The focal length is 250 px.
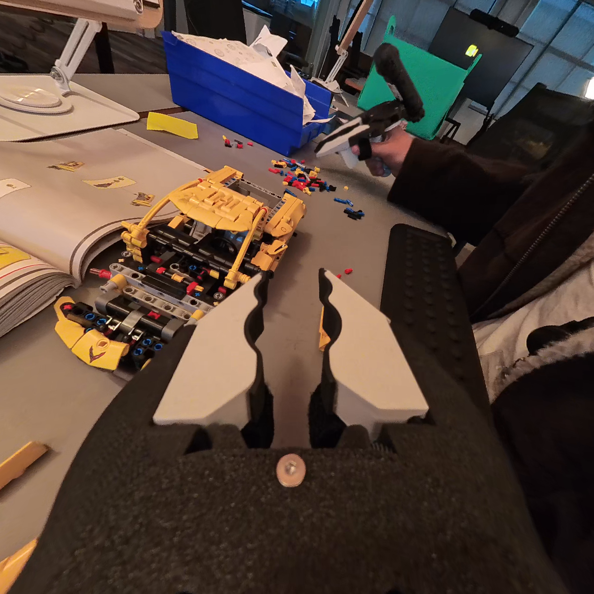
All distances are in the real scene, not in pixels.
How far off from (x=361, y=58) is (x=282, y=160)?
5.177 m

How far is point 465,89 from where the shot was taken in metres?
4.739

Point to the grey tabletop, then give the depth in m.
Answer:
(334, 244), 0.352 m

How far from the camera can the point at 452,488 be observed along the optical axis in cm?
4.7

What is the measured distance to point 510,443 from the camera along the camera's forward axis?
0.194 meters

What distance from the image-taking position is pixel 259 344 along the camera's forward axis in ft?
0.698

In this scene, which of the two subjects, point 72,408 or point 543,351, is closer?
point 72,408

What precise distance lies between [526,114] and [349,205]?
118.6 cm

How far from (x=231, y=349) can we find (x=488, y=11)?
7883 mm

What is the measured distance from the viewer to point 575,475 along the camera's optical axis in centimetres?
15.1

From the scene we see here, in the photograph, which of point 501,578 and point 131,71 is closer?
point 501,578

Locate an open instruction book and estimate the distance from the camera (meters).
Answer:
(64, 199), 0.211 meters

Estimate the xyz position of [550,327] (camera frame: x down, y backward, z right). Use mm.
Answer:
(26, -209, 213)

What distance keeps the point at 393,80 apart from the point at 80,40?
454mm

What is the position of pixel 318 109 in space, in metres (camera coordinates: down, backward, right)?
(-0.450, -0.600, 0.051)

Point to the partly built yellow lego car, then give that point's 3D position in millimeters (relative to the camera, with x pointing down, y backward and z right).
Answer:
[205, 244], at (-45, -214, -78)

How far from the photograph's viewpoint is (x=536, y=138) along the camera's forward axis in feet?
3.109

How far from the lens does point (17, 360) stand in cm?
15.5

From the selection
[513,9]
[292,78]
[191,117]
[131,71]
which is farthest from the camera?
[513,9]

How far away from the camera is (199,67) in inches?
17.66
